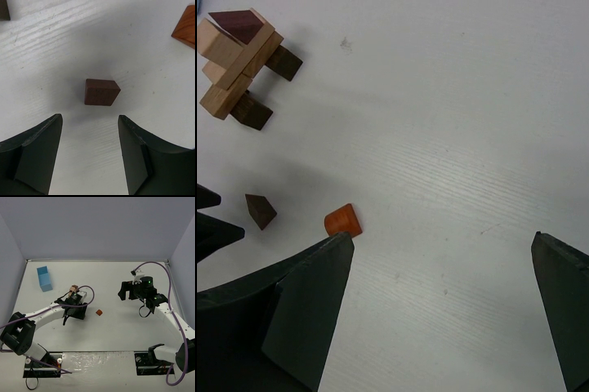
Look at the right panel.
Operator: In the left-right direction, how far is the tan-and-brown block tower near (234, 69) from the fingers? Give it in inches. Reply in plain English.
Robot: The side offset from the fingertips to the tan-and-brown block tower near (234, 69) works out to 8.9 inches left.
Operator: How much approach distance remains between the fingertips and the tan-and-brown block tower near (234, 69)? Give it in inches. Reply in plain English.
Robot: Ignoring sideways offset, the tan-and-brown block tower near (234, 69) is ahead of the fingertips along the tool axis by 9.7 inches.
